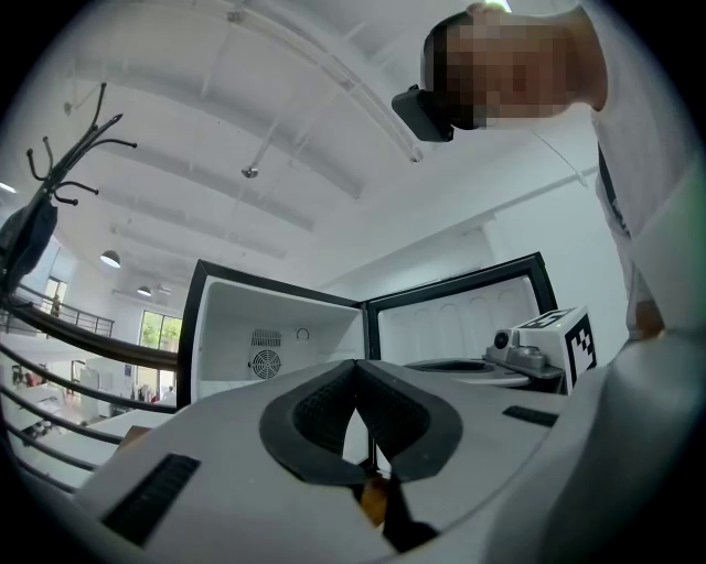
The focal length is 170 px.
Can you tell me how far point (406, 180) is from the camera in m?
2.74

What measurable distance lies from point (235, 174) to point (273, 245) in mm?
2214

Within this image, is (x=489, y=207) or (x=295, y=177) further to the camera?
(x=295, y=177)

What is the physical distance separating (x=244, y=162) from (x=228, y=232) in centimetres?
210.2

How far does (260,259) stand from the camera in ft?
15.97

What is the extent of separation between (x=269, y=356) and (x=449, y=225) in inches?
100.23

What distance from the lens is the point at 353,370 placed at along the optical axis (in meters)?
0.10

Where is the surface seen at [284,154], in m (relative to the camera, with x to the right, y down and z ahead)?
(-1.232, -2.256, 2.456)

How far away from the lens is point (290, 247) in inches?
184.46

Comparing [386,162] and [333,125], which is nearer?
[333,125]

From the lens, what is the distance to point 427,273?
3.53 m

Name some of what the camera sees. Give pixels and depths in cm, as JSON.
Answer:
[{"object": "small white fridge", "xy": [277, 343], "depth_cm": 48.5}]

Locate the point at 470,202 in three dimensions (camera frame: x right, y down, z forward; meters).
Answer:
(1.640, -1.096, 1.930)

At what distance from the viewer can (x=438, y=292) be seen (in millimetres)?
351

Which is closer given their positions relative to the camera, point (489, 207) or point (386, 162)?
point (489, 207)

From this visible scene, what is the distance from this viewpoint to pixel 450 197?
215.0cm

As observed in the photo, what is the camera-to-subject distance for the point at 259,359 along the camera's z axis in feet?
1.40

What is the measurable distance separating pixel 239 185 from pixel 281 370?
3.82 m
